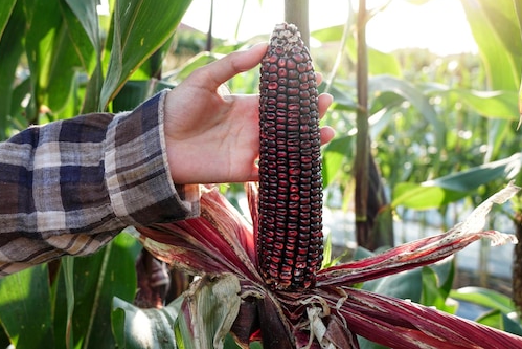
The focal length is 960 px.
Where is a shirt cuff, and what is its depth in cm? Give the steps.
Position in the image: (144, 170)
Edges: (129, 112), (159, 222)
Apparent size = sqrt((159 - 129)**2 + (222 - 112)**2) = 114 px
Actual size ~ 8.4 cm
Depth = focal length * actual size / apparent size = 960 * 8.4 / 114 = 70.7 cm
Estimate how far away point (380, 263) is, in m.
0.737
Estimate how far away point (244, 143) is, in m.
0.738
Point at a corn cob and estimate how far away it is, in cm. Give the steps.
Position in the image: (289, 166)
Edges: (285, 23), (291, 289)
Apparent size = sqrt((291 - 285)**2 + (289 - 23)**2) = 266 px
Actual size ~ 18.8 cm
Depth = focal length * actual size / apparent size = 960 * 18.8 / 266 = 67.8 cm
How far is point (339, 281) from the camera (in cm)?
73.5
